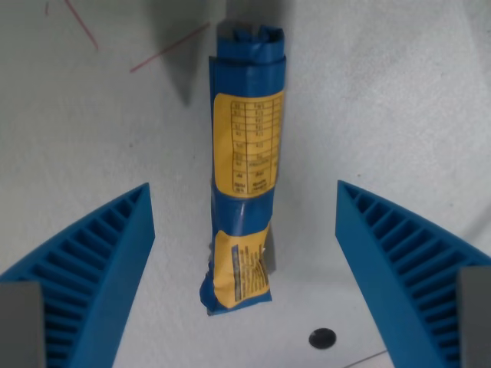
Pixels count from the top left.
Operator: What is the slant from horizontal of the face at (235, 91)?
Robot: 32 degrees.
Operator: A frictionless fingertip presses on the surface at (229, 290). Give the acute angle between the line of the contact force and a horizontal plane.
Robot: 78 degrees.
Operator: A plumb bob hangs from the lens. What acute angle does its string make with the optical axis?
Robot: 26 degrees.
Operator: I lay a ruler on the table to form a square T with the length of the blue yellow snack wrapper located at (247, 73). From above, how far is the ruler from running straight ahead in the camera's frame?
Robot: 89 degrees.
